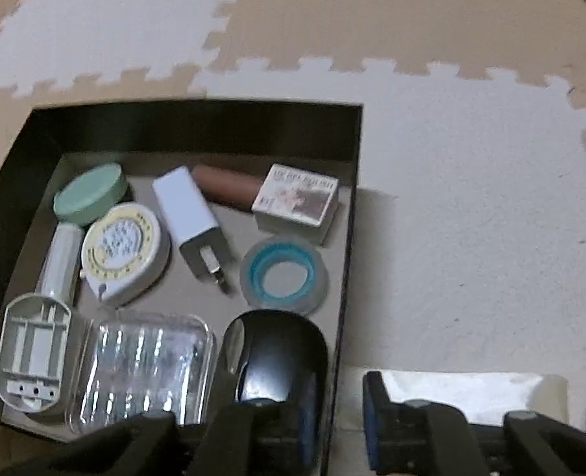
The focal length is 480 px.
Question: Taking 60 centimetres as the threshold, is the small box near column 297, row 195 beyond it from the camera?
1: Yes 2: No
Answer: 2

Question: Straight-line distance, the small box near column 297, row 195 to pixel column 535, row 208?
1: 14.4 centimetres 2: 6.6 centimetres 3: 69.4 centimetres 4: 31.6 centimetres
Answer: 1

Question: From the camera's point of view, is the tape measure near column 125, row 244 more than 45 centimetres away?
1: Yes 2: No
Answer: 2

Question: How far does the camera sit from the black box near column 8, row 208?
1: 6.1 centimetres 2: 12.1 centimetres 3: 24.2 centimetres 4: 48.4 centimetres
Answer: 3

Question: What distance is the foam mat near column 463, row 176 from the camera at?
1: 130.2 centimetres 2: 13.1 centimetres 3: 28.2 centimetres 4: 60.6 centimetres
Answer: 3

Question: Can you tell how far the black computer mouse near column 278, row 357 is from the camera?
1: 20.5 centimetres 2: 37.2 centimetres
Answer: 1

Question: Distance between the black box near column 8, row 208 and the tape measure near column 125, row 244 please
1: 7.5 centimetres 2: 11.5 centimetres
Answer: 1

